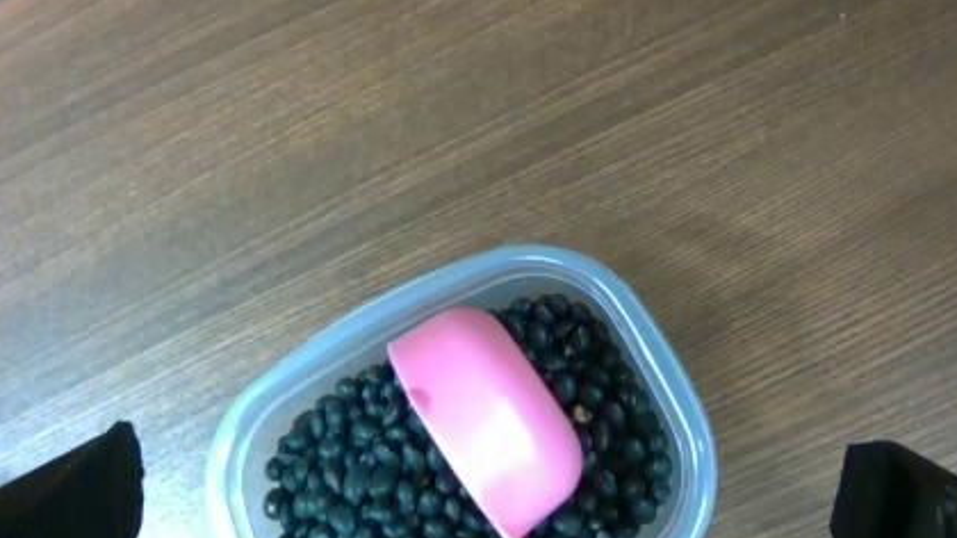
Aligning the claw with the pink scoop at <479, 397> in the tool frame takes 0.3 inches to the left and 2.5 inches down.
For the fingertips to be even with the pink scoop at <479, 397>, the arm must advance 3.7 inches.
